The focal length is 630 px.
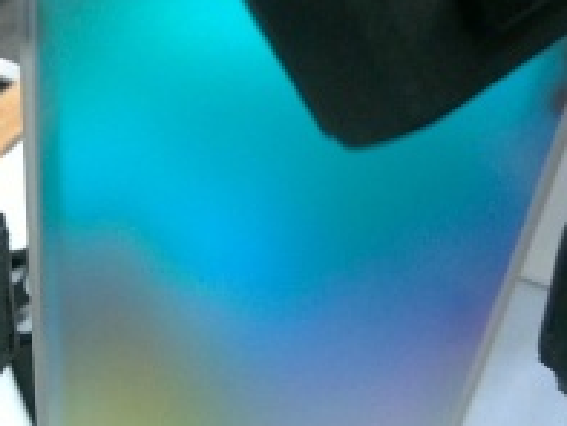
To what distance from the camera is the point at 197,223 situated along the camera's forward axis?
0.352ft

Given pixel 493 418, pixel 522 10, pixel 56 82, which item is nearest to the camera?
pixel 522 10

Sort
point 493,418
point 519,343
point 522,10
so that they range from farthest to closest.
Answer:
point 519,343
point 493,418
point 522,10

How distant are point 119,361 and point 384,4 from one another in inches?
3.30

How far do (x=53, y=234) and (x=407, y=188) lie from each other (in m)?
0.060

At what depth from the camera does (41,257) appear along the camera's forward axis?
0.346ft

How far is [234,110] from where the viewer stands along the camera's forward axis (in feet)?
0.321

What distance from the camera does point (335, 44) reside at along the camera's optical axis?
71mm

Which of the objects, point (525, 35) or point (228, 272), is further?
point (228, 272)

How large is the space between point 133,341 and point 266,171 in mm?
43

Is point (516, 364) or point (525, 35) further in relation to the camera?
point (516, 364)

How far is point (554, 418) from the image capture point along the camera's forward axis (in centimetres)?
23.8

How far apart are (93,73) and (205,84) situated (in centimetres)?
1.7

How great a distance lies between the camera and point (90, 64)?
9.1cm

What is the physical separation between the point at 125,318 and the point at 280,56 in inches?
2.48

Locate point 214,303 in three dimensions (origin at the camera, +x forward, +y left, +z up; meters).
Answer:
(0.117, 0.013, -0.017)

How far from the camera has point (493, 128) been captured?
10.9cm

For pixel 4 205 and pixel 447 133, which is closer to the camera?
pixel 447 133

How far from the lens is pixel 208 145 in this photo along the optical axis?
100 mm

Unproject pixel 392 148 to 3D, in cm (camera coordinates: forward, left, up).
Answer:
(10.7, -1.8, 1.1)

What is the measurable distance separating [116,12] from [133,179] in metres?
0.027

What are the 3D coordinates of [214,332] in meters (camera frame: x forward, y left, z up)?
(0.120, 0.014, -0.023)

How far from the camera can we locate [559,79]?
0.351ft
